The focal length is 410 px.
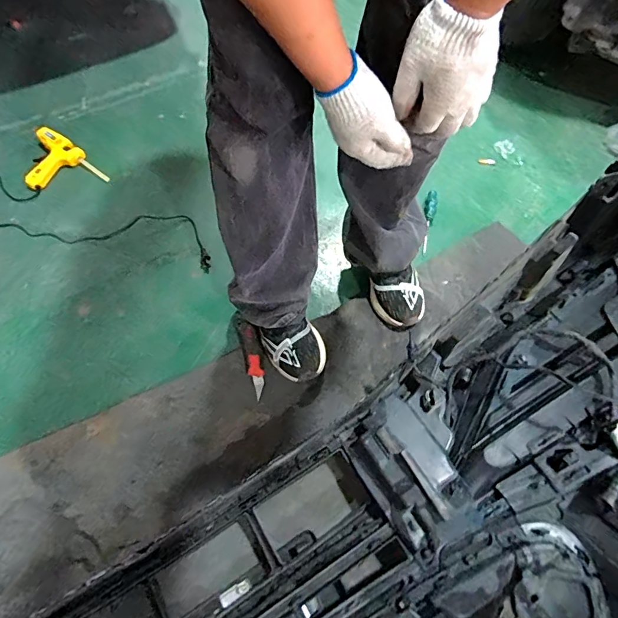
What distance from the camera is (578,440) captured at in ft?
1.92

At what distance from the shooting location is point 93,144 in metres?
1.12

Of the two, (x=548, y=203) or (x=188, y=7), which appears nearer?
(x=548, y=203)

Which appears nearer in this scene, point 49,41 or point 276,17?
point 276,17

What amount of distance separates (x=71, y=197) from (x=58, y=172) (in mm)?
79

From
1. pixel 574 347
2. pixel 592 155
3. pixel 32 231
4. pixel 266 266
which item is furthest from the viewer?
pixel 592 155

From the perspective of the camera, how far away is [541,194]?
3.434ft

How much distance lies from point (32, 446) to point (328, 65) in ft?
2.62

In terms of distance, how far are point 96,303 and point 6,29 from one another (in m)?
1.23

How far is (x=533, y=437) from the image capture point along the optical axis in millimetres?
598

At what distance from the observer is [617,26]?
39.99 inches

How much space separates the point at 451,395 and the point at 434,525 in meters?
0.19

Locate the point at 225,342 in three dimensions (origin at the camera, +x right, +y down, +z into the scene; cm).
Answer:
(-17.2, 7.0, 84.3)

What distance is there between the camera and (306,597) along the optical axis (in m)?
0.57

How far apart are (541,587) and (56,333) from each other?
954 millimetres

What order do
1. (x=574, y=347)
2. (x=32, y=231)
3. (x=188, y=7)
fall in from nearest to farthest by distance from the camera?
1. (x=574, y=347)
2. (x=32, y=231)
3. (x=188, y=7)

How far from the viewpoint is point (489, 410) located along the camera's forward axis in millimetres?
627

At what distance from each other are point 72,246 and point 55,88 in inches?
24.61

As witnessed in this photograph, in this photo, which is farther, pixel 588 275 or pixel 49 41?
pixel 49 41

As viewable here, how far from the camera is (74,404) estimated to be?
788 millimetres

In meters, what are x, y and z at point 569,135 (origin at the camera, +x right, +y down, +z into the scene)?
(0.717, -0.478, 1.124)

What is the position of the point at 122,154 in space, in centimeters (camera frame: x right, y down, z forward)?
(-50.7, -42.1, 111.0)

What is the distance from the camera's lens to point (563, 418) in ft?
1.95
